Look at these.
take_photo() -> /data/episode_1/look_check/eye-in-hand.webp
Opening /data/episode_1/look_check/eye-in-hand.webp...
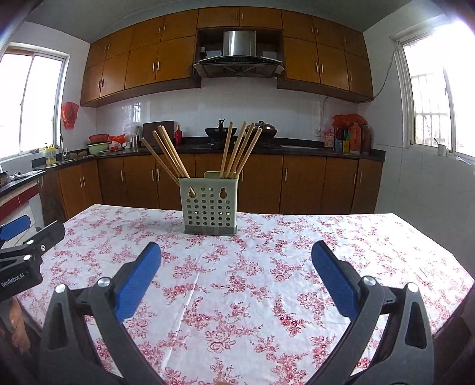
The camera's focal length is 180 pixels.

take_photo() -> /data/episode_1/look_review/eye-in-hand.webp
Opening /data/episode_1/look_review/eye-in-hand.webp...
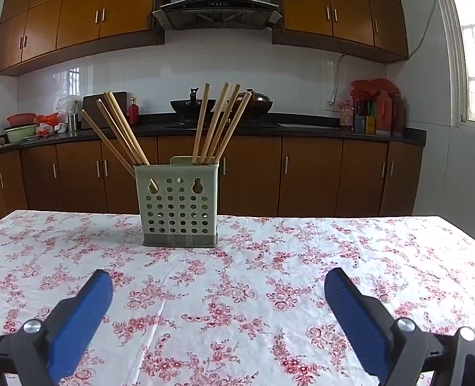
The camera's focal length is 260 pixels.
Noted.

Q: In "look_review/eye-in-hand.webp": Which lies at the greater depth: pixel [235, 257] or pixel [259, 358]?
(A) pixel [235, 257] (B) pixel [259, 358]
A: A
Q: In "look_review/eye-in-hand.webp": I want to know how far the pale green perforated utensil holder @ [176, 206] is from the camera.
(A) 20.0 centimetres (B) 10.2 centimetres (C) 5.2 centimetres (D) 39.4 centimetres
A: D
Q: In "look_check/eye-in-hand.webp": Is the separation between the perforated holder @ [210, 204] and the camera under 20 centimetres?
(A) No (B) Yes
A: A
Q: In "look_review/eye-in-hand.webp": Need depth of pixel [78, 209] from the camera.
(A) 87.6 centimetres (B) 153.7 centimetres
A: B
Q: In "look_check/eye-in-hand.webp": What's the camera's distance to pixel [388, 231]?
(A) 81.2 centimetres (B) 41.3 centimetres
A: B
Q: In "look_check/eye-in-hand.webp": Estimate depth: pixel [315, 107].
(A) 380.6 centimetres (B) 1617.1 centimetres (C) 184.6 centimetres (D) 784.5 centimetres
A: C
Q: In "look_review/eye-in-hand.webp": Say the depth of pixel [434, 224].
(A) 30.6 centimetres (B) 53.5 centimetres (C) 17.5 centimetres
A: B
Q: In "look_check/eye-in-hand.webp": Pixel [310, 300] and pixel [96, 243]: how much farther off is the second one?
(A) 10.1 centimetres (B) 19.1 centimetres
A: A
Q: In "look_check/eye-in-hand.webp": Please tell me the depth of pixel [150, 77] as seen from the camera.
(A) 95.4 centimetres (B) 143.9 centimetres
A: B
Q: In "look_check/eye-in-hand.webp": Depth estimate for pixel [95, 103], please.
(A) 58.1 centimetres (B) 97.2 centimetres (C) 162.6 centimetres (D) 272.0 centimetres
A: C
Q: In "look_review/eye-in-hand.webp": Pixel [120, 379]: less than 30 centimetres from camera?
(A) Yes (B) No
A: A
